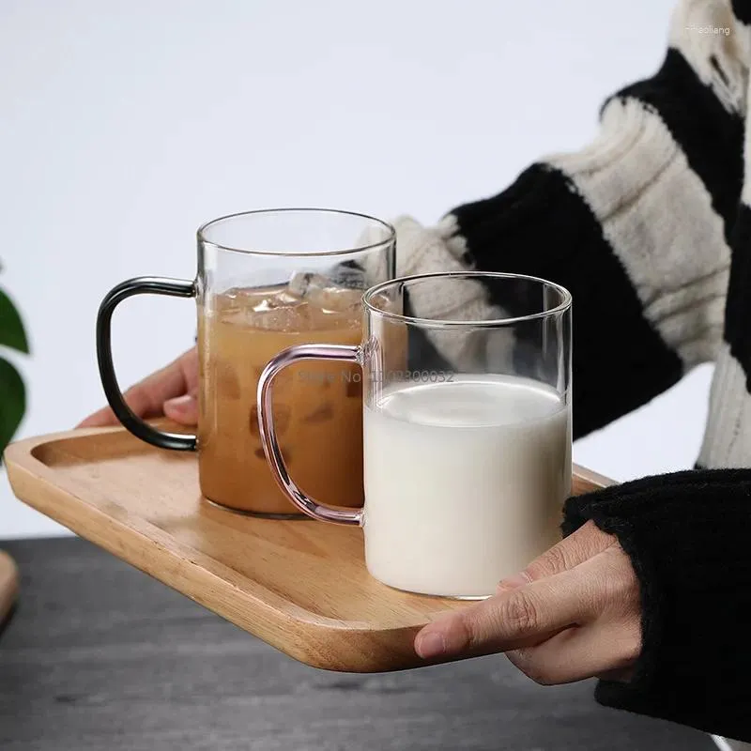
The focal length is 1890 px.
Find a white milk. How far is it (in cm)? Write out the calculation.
Pixel: (464, 482)
Edges: (390, 584), (533, 381)
Size in the image = √((533 - 390)² + (584 - 381)²) = 248 px
Actual size ≈ 9.2 cm
Distance = focal length × actual size / size in the image = 1890 × 9.2 / 248 = 70.1 cm
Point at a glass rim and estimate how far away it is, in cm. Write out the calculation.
Pixel: (466, 323)
Edges: (362, 300), (571, 300)
Size in the image = 571 - 362 = 209 px
Actual size ≈ 7.9 cm
Distance = focal length × actual size / size in the image = 1890 × 7.9 / 209 = 71.4 cm
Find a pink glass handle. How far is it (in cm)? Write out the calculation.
Pixel: (270, 427)
Edges: (293, 346), (308, 515)
Size in the image = √((308 - 293)² + (515 - 346)²) = 170 px
Actual size ≈ 6.7 cm
Distance = focal length × actual size / size in the image = 1890 × 6.7 / 170 = 74.5 cm
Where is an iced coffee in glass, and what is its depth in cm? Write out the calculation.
Pixel: (252, 328)
Edges: (247, 511), (295, 209)
Size in the image = √((295 - 247)² + (511 - 209)²) = 306 px
Actual size ≈ 12.6 cm
Distance = focal length × actual size / size in the image = 1890 × 12.6 / 306 = 77.8 cm
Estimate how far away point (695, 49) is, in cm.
95.4
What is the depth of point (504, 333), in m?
0.703
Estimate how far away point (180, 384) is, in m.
0.918
